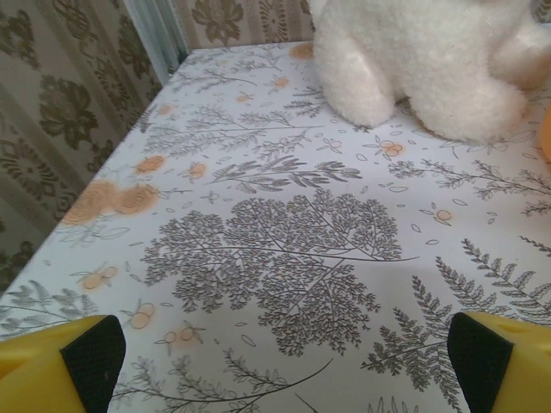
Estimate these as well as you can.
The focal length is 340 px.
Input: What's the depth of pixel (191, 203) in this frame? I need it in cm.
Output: 23.8 centimeters.
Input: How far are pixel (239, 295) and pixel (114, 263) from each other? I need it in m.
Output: 0.089 meters.
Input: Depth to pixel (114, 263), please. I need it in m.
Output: 0.213 meters.
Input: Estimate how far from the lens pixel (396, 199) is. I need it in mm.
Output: 210 millimeters.
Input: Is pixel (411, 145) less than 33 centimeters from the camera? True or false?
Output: True.
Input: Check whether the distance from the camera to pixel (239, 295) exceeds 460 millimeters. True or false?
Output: False.
